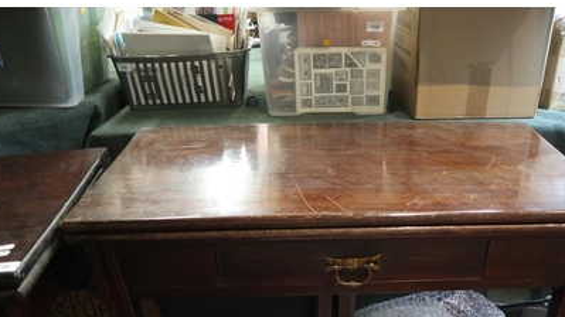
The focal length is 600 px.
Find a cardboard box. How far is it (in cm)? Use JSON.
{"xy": [470, 61], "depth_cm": 134.6}
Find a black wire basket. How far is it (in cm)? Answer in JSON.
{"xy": [184, 79], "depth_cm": 143.6}
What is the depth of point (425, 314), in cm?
155.7
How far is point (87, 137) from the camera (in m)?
1.402
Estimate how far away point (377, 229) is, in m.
0.968
